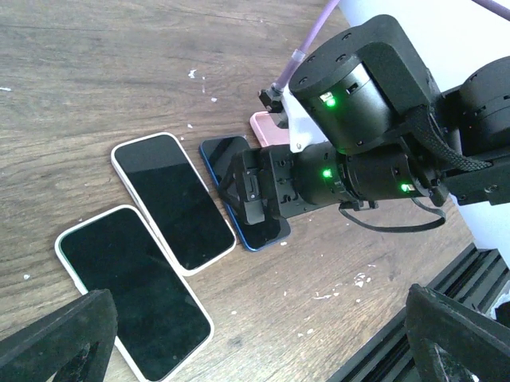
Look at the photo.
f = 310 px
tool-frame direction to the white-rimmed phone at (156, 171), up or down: down
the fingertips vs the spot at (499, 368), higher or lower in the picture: higher
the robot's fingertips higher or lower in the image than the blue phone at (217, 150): lower
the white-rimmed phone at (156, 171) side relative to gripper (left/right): left
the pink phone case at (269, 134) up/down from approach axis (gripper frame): down 41 millimetres
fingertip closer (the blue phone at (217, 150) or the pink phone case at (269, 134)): the blue phone
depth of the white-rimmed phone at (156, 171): 326 millimetres
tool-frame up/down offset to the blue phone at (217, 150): down 43 millimetres
